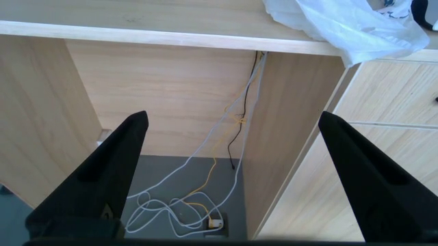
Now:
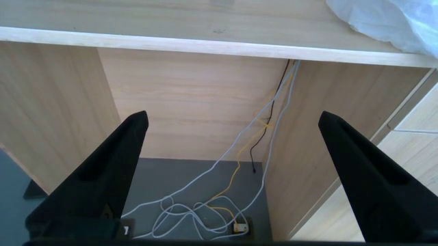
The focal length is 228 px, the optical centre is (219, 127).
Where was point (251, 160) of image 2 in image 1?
[229, 156]
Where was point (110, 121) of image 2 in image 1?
[84, 117]
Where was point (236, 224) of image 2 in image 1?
[211, 220]
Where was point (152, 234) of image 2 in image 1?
[127, 229]
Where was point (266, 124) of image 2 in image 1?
[238, 120]
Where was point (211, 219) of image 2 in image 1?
[187, 215]
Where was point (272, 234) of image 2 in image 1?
[246, 229]
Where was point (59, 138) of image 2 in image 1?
[20, 131]
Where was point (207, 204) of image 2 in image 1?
[183, 200]
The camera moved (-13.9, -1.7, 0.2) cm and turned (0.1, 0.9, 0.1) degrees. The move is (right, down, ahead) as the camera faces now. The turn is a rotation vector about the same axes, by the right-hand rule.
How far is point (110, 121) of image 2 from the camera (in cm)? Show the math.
In image 1: (84, 117)
Lens distortion: small
Without the rotation = (84, 117) rotated by (-0.1, -0.9, -0.1) degrees = (79, 118)
Disparity in x = 79 - 110 = -31 px
Pixels from centre = 79 - 219 = -140 px
Depth = (focal length * move right - pixels from centre * move ahead) / disparity = (228 * (-13.9) - (-140) * 0.2) / (-31) = (-3169.2 - (-28)) / (-31) = -3141.2 / (-31) = 101.3 cm
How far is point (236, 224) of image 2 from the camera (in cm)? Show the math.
In image 1: (211, 220)
Lens distortion: small
Without the rotation = (211, 220) rotated by (-0.1, -0.9, -0.1) degrees = (208, 221)
Disparity in x = 208 - 236 = -28 px
Pixels from centre = 208 - 219 = -11 px
Depth = (focal length * move right - pixels from centre * move ahead) / disparity = (228 * (-13.9) - (-11) * 0.2) / (-28) = (-3169.2 - (-2.2)) / (-28) = -3167 / (-28) = 113.1 cm
